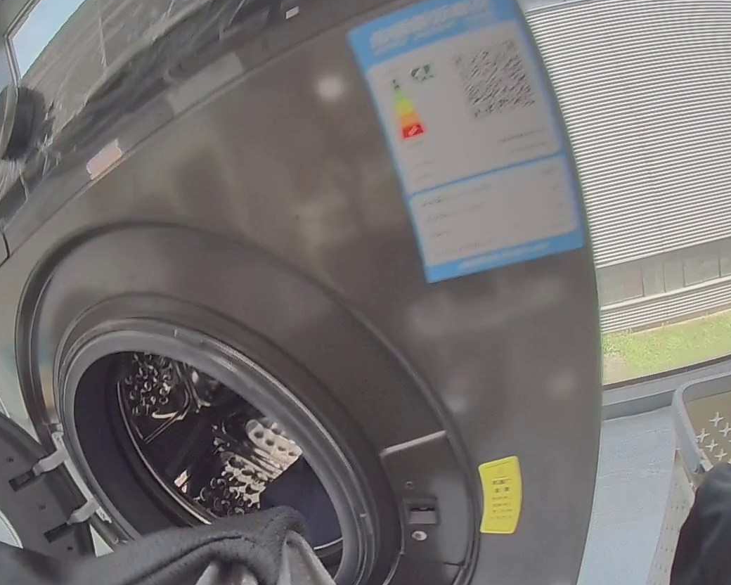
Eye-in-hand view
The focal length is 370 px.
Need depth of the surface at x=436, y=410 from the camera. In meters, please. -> The surface at x=436, y=410 appears at a camera distance of 0.177 m.
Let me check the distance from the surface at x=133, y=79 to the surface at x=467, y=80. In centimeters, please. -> In the real scene, the surface at x=133, y=79 and the surface at x=467, y=80 are separated by 15.9 cm, point to point.
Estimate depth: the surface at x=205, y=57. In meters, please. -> The camera sees the surface at x=205, y=57 at a depth of 0.146 m.
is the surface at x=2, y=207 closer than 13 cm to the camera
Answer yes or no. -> no
